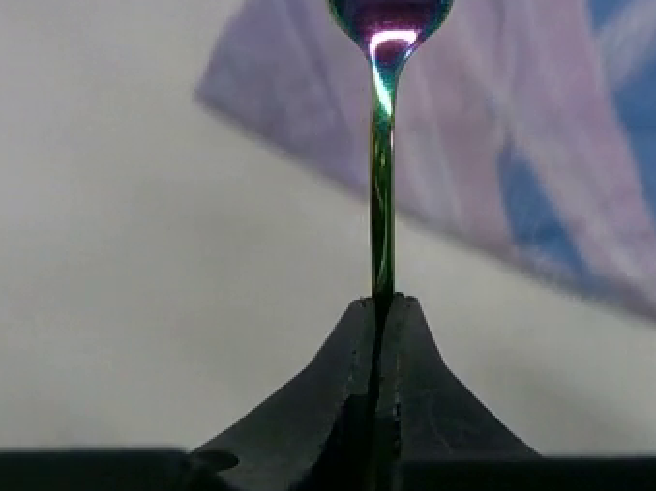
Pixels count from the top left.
nearest to cam (pixel (140, 2)|pixel (457, 401)) ... pixel (457, 401)
pixel (478, 294) z-depth ... 26 cm
pixel (281, 76) camera depth ... 27 cm
estimated depth of pixel (202, 205) ... 29 cm
camera-nearest of pixel (457, 82) and pixel (43, 22) ... pixel (457, 82)
distance between pixel (457, 401) and pixel (140, 2) ... 24 cm
